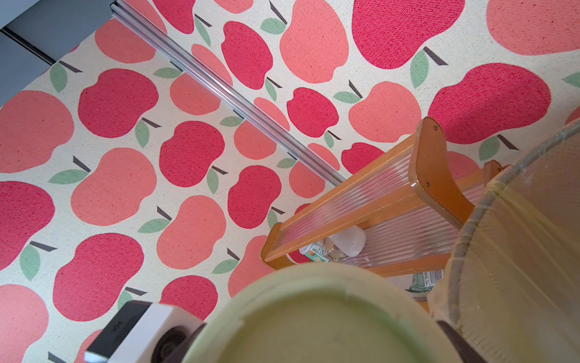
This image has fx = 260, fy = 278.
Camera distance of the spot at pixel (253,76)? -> approx. 71.1 centimetres
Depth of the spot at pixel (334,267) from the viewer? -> approx. 7.4 centimetres
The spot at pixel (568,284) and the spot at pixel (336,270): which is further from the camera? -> the spot at pixel (568,284)
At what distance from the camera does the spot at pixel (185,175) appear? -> approx. 74.7 centimetres
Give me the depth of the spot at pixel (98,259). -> approx. 65.1 centimetres
